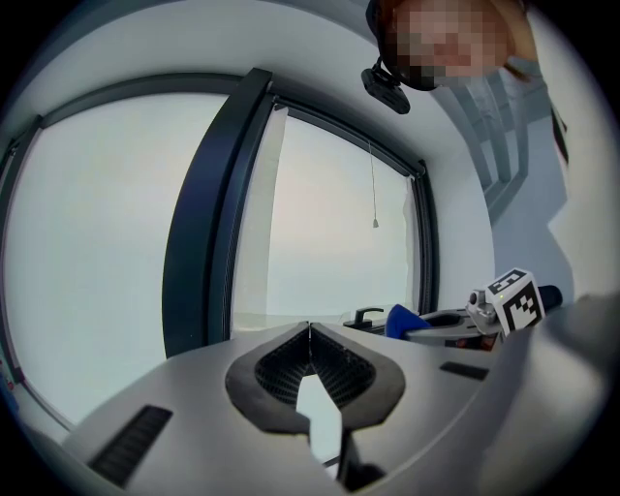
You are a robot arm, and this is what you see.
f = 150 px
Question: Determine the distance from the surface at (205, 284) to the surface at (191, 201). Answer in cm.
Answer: It comes to 16 cm.

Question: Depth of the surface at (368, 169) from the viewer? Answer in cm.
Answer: Looks like 57 cm.

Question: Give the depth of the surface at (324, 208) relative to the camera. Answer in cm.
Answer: That's 46 cm.

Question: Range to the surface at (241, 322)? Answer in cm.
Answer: Close to 33 cm.

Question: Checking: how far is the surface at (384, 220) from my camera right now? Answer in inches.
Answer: The depth is 22 in.

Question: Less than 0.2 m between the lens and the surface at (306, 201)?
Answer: No

